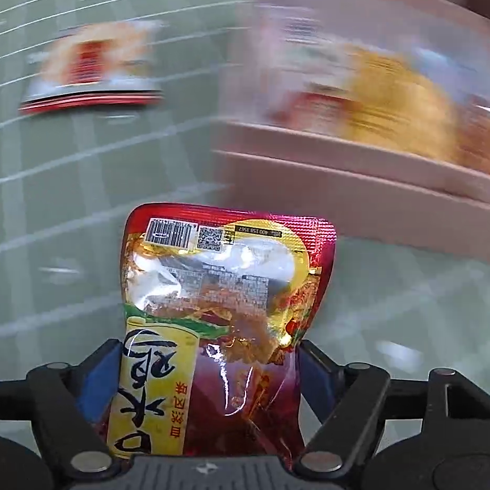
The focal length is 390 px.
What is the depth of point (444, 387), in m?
0.074
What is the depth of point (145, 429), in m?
0.113
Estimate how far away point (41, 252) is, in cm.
20.4
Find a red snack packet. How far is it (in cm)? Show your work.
Pixel: (223, 292)
Edges: (126, 328), (297, 343)
Apparent size = sqrt((297 - 126)^2 + (343 - 328)^2) = 172 px
Actual size: about 5.5 cm
Depth = focal length * actual size / apparent size = 390 * 5.5 / 172 = 12.5 cm
